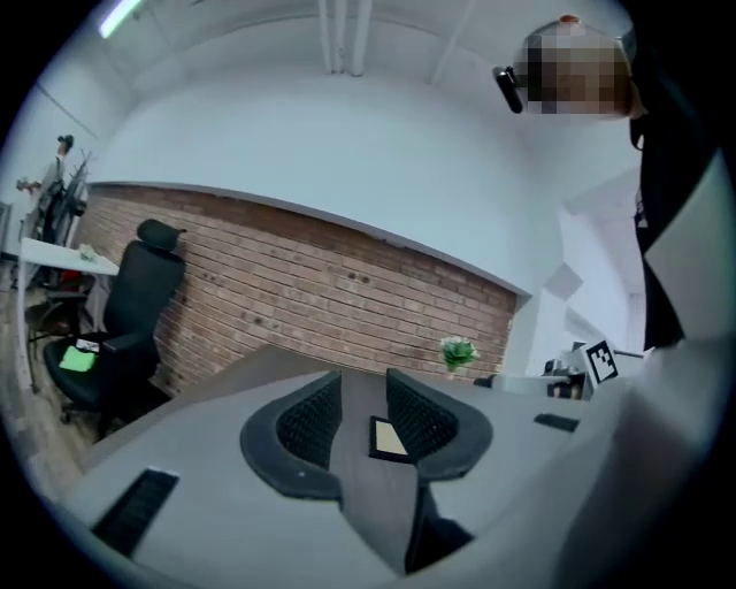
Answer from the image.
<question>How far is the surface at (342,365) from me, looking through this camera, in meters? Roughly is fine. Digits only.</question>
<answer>0.83</answer>
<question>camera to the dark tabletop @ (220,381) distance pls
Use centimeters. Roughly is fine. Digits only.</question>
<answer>37</answer>
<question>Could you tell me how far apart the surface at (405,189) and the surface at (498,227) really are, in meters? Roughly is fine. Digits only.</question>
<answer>0.63</answer>
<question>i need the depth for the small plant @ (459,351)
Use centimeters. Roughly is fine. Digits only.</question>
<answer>69</answer>
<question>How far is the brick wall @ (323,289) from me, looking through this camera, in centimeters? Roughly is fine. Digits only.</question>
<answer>85</answer>
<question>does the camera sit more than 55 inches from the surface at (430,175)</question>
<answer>No</answer>
